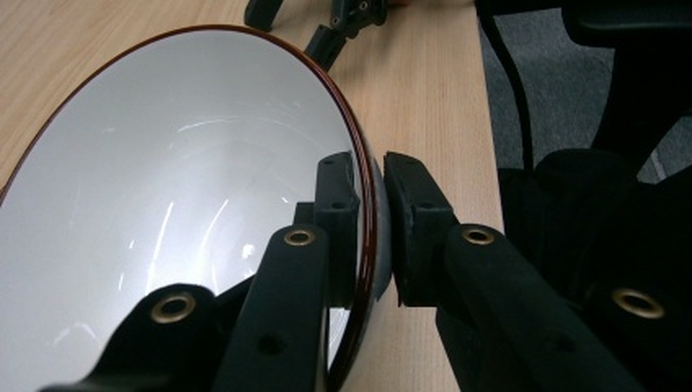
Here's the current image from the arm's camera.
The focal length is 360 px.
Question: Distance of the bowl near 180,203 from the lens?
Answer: Approx. 18.0 centimeters

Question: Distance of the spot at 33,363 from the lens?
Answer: Approx. 12.8 centimeters

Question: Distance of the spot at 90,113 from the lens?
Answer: Approx. 14.9 centimeters

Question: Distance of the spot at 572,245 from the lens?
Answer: Approx. 27.4 centimeters

